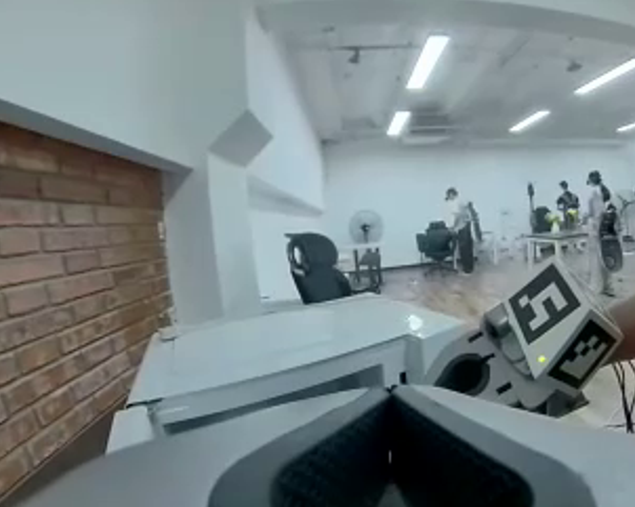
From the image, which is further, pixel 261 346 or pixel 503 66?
pixel 503 66

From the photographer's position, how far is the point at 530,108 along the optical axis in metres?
3.665

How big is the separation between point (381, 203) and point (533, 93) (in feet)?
8.949

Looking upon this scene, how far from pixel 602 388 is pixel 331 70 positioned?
3.916 m

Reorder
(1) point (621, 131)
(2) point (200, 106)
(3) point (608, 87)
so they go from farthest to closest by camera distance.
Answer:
1. (1) point (621, 131)
2. (3) point (608, 87)
3. (2) point (200, 106)

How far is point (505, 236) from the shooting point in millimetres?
4287

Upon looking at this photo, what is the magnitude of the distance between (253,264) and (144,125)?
0.834 m

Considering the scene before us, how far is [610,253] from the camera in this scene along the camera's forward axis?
2936mm

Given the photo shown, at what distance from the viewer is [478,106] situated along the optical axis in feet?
12.571

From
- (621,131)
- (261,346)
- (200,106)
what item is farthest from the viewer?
(621,131)

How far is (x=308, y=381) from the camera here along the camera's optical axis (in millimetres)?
384

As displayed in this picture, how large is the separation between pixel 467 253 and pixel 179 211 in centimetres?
429.8

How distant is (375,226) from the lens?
15.159ft

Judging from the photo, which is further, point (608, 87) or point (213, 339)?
point (608, 87)

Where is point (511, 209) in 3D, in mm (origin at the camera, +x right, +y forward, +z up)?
(2942, 4205, 647)

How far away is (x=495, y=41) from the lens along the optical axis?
2545mm

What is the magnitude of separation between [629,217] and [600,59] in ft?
7.566

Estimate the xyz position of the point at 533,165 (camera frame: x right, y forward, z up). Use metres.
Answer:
(3.301, 4.050, 1.354)

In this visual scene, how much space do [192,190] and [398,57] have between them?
2.963m

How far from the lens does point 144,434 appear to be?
266 mm

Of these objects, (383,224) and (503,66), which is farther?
(383,224)

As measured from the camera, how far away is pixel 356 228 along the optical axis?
464.7 centimetres

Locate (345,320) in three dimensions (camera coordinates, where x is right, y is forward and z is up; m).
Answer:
(0.045, 0.524, -0.112)
